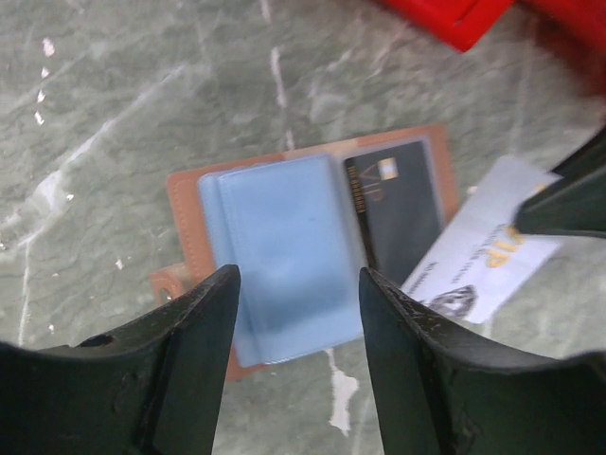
Input: Verify: TCP axis passes within 4cm of the white credit card at (480, 260). Write 1 for yes and 0 for no.
Output: 0
Input: Tell me the sideways distance I'd have to cover to line up with the black VIP card at (396, 203).
Output: right by 5.0cm
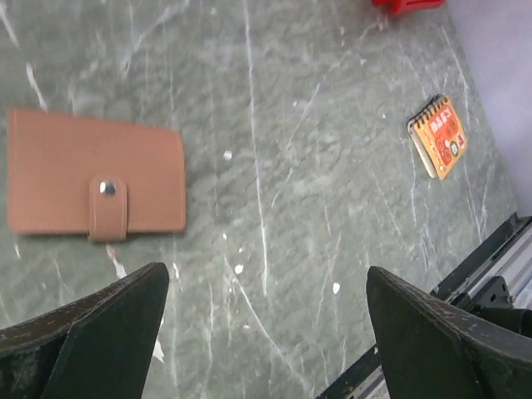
Input: Tell me the sideways distance I'd have to cover to line up with the red bin at (402, 6).
Output: right by 15.0cm
